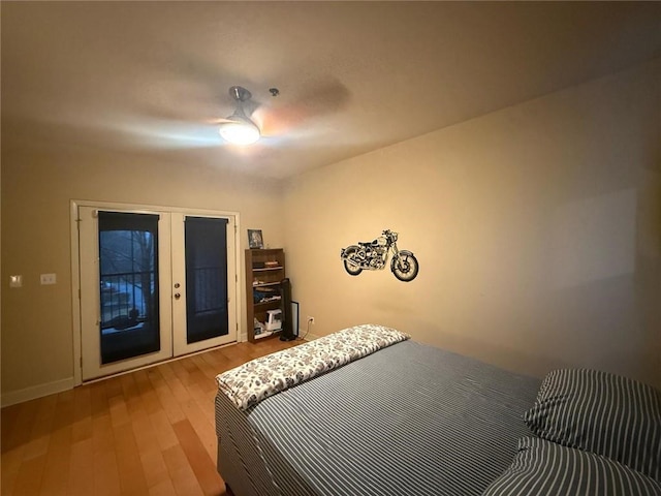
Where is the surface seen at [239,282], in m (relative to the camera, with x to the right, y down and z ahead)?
(-1.43, 0.54, 3.95)

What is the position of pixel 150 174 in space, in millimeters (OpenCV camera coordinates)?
(-2279, -934, 3203)

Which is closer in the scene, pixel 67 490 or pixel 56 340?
pixel 67 490

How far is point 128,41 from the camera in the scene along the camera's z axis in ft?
4.42

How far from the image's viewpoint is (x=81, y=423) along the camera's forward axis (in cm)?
218

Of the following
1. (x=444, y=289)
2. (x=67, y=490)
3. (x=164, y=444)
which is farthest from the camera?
(x=444, y=289)

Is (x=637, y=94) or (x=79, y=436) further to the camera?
(x=79, y=436)

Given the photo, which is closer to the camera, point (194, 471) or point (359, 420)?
point (359, 420)

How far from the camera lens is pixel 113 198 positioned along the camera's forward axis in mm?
2963

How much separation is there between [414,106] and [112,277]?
368cm

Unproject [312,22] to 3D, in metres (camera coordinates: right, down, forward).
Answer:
(-0.09, -1.12, 1.26)

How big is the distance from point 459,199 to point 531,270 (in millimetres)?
826

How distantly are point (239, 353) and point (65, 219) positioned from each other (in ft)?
8.24

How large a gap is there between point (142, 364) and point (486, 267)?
4.04m

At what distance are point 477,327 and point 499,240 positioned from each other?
807mm

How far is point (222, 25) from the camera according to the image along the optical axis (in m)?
1.27

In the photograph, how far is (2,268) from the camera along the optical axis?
95.4 inches

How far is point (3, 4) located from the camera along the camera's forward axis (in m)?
1.12

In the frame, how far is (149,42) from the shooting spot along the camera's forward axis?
1.36m

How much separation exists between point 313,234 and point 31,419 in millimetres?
3364

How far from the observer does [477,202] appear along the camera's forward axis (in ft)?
7.47

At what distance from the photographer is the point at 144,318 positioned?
3.17m

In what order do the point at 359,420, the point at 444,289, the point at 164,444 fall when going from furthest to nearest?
the point at 444,289 > the point at 164,444 > the point at 359,420
